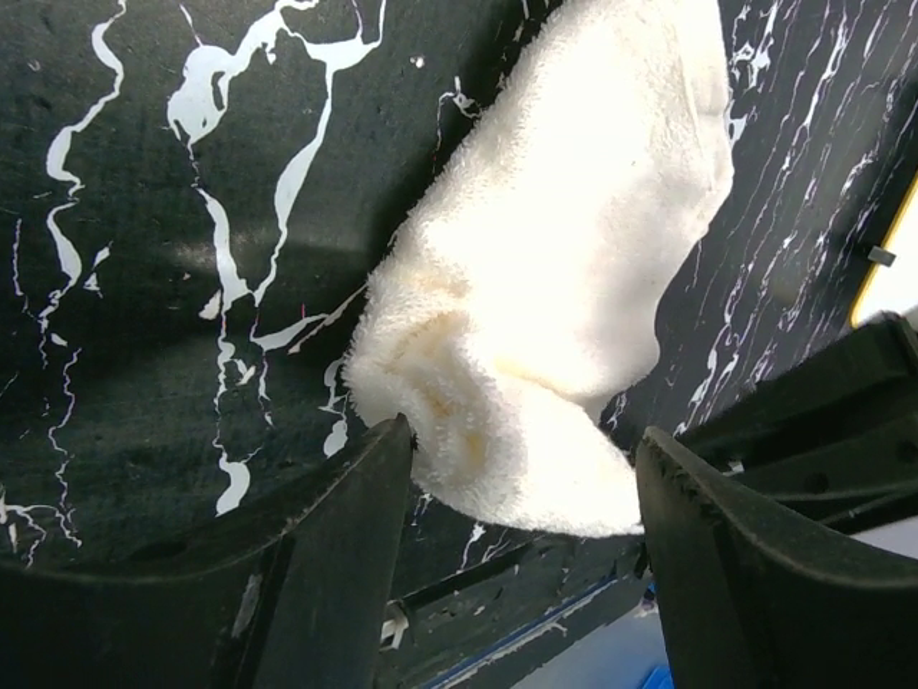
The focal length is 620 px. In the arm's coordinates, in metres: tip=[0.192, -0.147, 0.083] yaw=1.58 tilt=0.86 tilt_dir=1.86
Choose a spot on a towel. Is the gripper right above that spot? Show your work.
Towel: pixel (554, 228)
Going straight down, the gripper lands at: (373, 332)
Offset right in the image ≈ 0.065 m
Offset up in the image ≈ 0.012 m
Image right, in the arm's axes = (cos(yaw), sin(yaw)) = (cos(1.58), sin(1.58)) = (-0.009, 1.000)
Image up, in the arm's axes = (-sin(yaw), cos(yaw)) = (-1.000, -0.009)
Move = offset right * image right + offset up * image up = 0.065 * (-0.009, 1.000) + 0.012 * (-1.000, -0.009) = (-0.013, 0.065) m
New position = tip + move = (0.192, -0.147) + (-0.013, 0.065) = (0.179, -0.082) m
Distance to move = sqrt((-0.013)^2 + 0.065^2) = 0.066 m
Lined up (within 0.02 m)? 0.066 >= 0.02, so no
